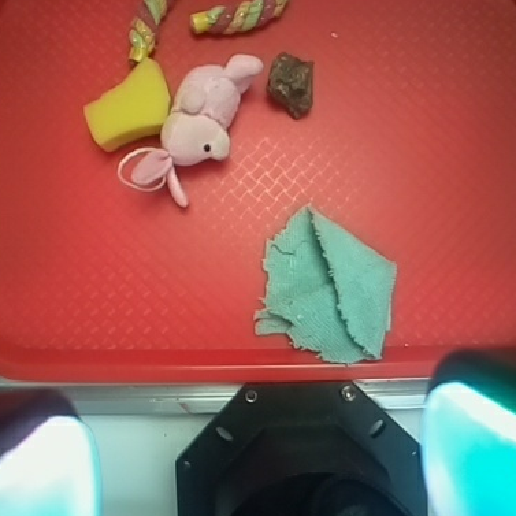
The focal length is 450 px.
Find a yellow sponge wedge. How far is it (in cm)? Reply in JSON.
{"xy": [129, 110], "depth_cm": 27.0}
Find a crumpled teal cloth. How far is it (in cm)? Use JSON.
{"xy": [327, 286], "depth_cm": 28.1}
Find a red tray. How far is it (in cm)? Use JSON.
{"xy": [464, 127], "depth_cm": 30.5}
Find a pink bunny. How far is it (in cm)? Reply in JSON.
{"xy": [201, 125], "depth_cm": 26.2}
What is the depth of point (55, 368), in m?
0.277
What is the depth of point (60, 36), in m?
0.305
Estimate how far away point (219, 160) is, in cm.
29.8
